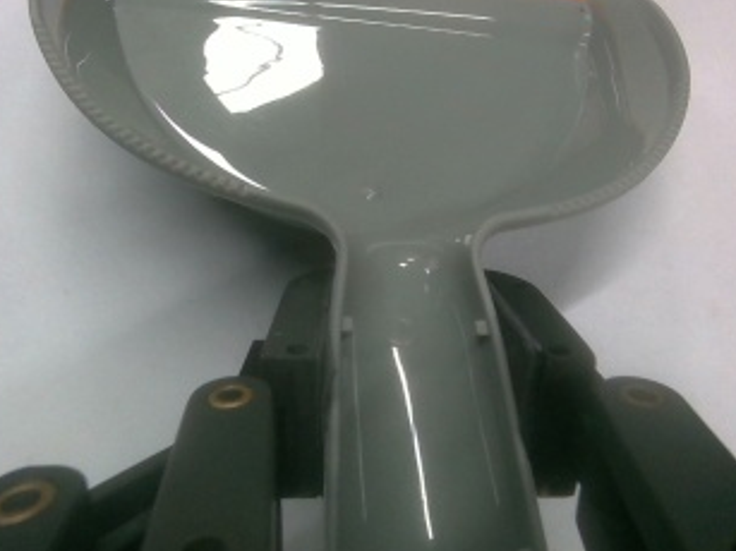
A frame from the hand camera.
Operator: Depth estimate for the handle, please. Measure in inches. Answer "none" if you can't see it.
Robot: 3
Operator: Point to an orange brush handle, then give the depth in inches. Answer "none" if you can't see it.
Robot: none
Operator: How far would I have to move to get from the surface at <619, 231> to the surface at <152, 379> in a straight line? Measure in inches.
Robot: 5
